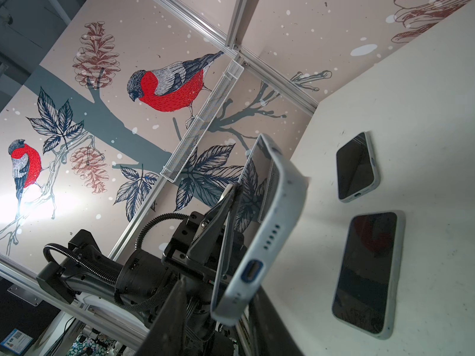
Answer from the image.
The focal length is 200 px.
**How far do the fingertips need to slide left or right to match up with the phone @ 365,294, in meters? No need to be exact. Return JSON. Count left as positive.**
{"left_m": -0.19}

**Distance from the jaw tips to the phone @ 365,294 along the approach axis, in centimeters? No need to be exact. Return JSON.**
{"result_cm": 10}

